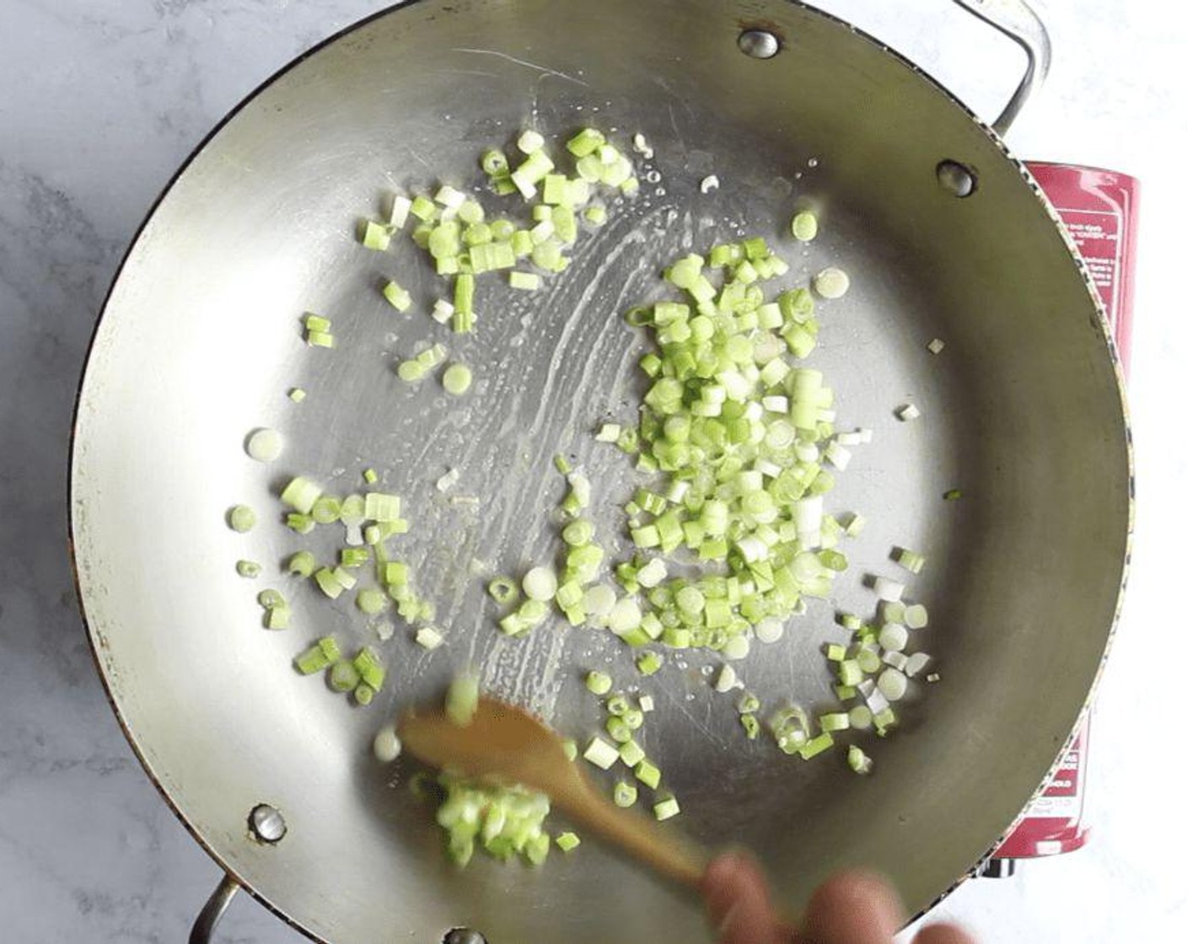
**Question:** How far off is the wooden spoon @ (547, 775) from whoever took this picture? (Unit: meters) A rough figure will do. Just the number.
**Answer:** 0.72

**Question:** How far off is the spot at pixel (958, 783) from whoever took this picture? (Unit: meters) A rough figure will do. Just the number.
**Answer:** 0.71

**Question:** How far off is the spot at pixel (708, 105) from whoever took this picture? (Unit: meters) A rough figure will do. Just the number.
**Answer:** 0.71

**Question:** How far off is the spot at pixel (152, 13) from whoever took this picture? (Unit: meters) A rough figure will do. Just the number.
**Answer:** 0.71

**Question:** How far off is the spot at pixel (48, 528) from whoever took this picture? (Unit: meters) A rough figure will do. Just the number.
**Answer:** 0.71

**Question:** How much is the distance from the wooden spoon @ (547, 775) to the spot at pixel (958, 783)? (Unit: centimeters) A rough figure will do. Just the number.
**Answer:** 15

